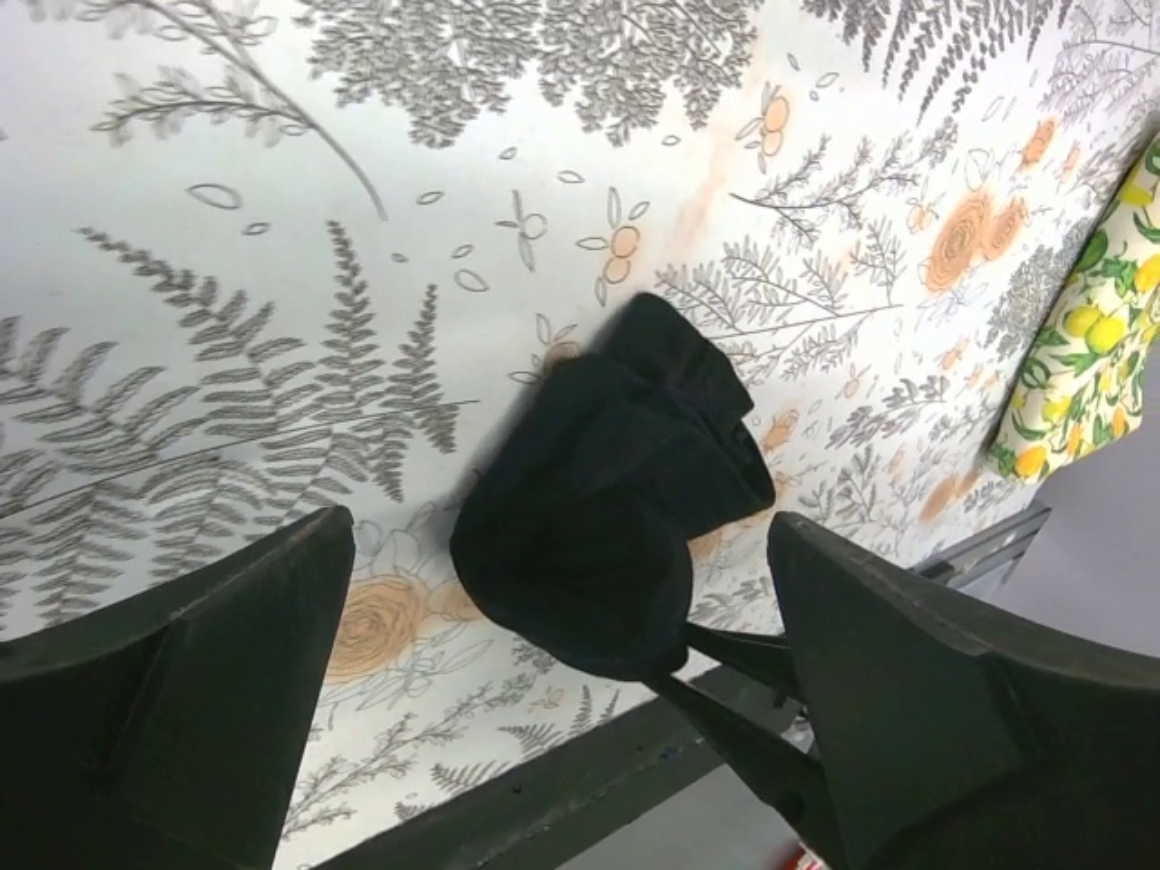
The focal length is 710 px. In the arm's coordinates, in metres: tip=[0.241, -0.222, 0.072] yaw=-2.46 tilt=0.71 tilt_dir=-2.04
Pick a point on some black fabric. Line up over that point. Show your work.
Black fabric: pixel (629, 457)
Where the gripper would land: (430, 413)
Gap right in the image ~ 0.046 m
Gap up in the image ~ -0.018 m
Image right, in the arm's axes = (cos(yaw), sin(yaw)) = (cos(-2.46), sin(-2.46)) = (-0.777, -0.630)
Image up, in the arm's axes = (-sin(yaw), cos(yaw)) = (0.630, -0.777)
Move = gap right * image right + gap up * image up = 0.046 * (-0.777, -0.630) + (-0.018) * (0.630, -0.777) = (-0.047, -0.015) m
New position = tip + move = (0.241, -0.222) + (-0.047, -0.015) = (0.194, -0.237) m
Length of the move = sqrt((-0.047)**2 + (-0.015)**2) = 0.049 m
Lined up already (within 0.02 m)? 0.049 >= 0.02, so no
